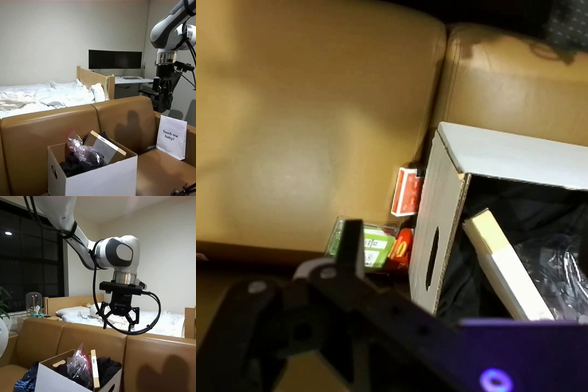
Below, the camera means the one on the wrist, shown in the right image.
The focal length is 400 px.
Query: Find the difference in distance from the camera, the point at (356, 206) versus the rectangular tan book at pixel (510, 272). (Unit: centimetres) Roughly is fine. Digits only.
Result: 24
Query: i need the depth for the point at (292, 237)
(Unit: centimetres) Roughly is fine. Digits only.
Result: 73
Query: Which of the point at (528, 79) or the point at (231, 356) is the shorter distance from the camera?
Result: point at (231, 356)
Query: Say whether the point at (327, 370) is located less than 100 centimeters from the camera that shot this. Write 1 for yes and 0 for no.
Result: 1
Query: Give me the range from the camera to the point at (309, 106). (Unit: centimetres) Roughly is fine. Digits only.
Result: 66
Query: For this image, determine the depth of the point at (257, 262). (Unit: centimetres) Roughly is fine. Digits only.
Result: 75
